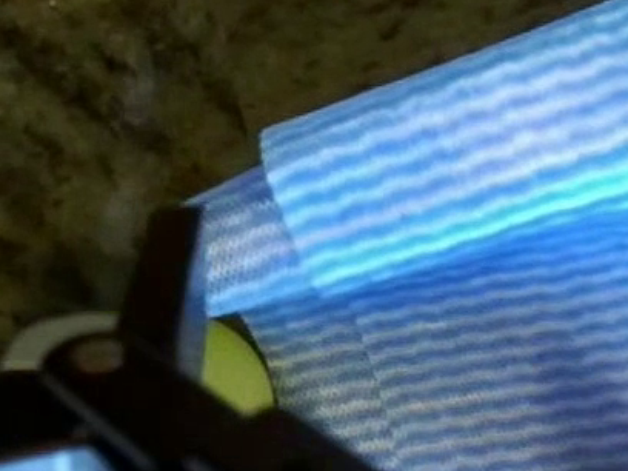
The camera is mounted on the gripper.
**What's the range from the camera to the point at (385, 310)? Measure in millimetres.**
About 325 mm.

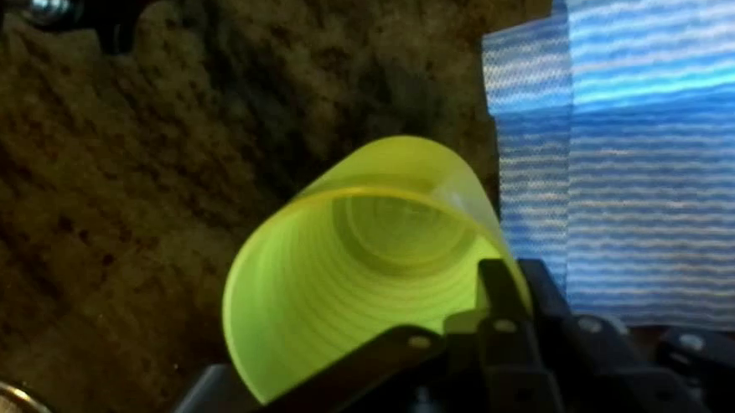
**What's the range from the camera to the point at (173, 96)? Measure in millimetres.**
About 319 mm.

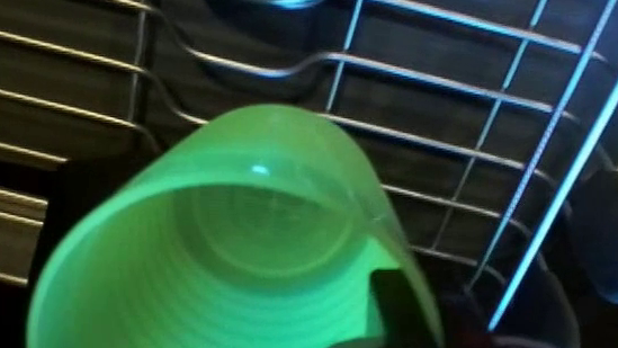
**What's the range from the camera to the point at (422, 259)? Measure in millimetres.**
About 426 mm.

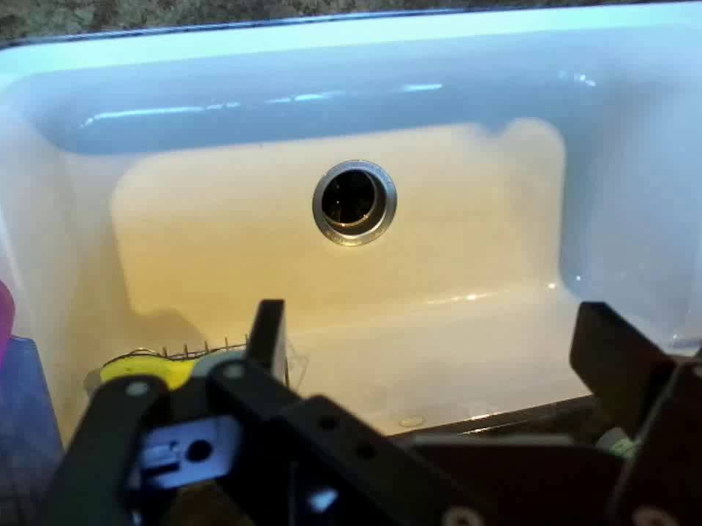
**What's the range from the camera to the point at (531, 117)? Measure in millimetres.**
About 530 mm.

